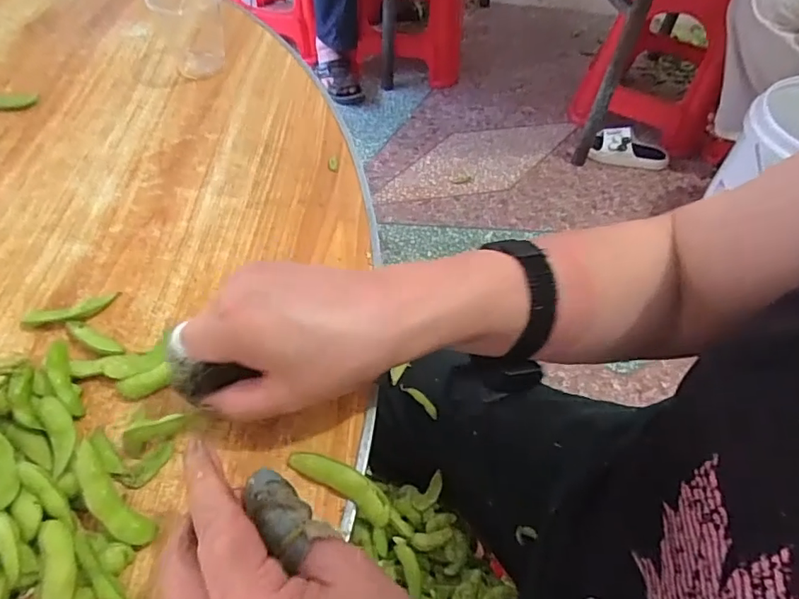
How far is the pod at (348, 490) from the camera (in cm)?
27.4
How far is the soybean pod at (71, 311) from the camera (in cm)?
33.6
